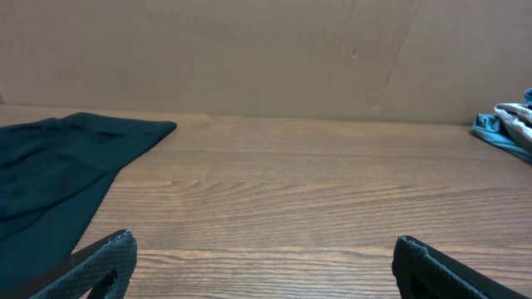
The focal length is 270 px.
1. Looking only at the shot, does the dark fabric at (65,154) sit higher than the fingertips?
Yes.
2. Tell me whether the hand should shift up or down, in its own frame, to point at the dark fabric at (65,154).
Down.
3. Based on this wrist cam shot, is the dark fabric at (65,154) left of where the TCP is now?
Yes.
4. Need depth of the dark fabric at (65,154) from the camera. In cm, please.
39.7 centimetres.
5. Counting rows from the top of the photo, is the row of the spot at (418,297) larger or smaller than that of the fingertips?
Larger.
